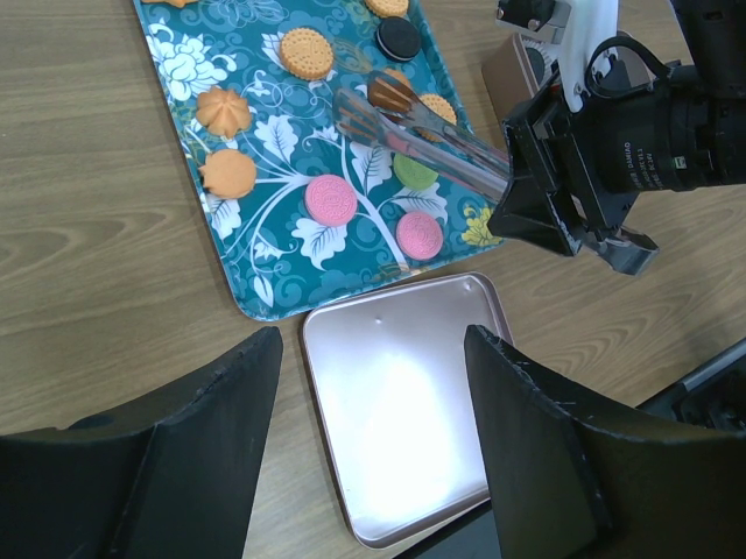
Q: With respect to the orange cookie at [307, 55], does a leftward slide of the gripper in the camera image move it away from it or toward it?
A: Toward it
Q: From the camera's view, to sweep the orange cookie away from the gripper, do you sweep to the right?
A: No
